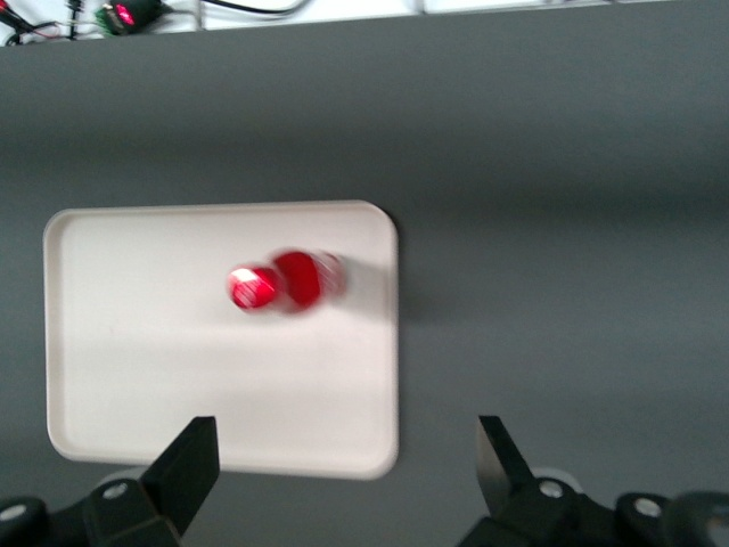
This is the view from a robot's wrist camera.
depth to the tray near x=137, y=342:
455 mm.
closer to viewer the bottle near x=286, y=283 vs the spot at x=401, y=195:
The bottle near x=286, y=283.
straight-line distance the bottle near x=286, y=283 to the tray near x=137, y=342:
267 mm.
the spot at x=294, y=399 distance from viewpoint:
436 mm.
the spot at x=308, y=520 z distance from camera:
438 mm.
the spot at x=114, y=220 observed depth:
456 mm.
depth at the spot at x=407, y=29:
419 mm.
